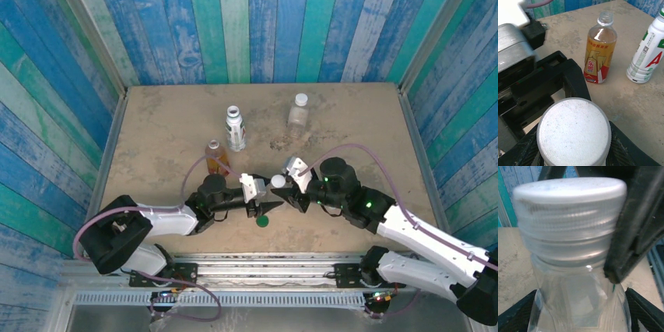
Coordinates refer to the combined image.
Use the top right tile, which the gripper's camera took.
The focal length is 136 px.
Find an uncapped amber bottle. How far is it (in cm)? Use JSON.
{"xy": [600, 52], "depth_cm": 29.4}
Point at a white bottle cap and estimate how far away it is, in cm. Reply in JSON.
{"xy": [573, 131], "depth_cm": 7.0}
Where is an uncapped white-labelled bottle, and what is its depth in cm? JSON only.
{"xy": [654, 45], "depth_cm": 28.3}
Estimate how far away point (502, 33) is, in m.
0.070
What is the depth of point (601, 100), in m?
0.353
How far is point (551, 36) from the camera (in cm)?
52.5
